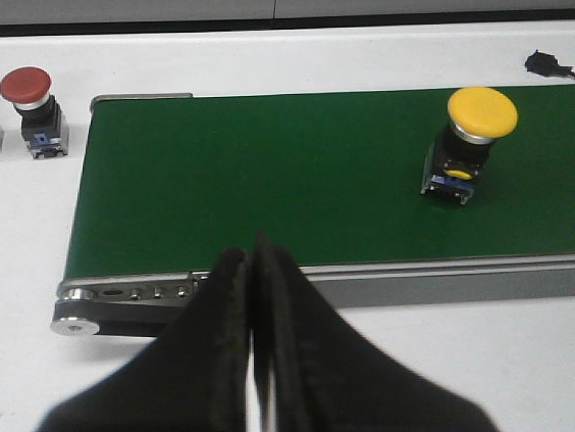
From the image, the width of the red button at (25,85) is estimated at 3.7 centimeters.
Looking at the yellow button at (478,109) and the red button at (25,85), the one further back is the red button.
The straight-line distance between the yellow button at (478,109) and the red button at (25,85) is 32.6 centimeters.
